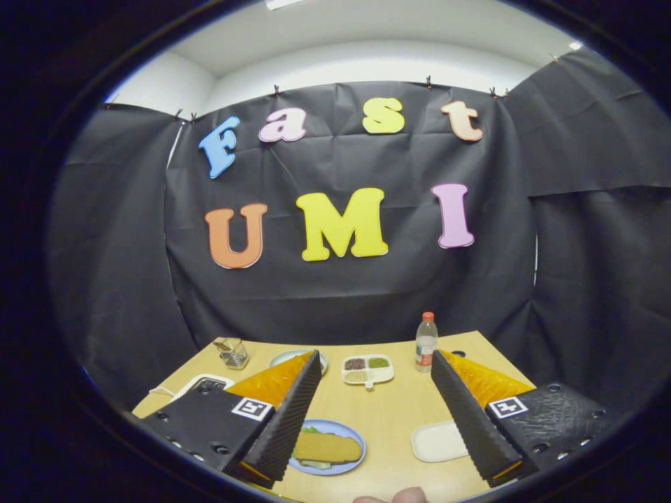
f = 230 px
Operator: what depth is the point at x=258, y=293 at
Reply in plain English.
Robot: Close to 0.940 m.
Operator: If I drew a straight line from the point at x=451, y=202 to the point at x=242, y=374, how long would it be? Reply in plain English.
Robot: It comes to 1.095 m.
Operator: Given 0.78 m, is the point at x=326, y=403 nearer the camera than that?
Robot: Yes.
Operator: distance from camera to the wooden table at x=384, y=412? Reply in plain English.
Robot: Depth: 0.404 m.
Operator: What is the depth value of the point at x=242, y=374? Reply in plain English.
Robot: Looks like 0.606 m.
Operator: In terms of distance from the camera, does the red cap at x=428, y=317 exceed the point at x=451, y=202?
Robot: No.
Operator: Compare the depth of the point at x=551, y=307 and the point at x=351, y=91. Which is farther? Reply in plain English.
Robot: It's the point at x=351, y=91.
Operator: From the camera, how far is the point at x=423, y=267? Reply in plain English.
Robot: It's roughly 0.860 m from the lens.
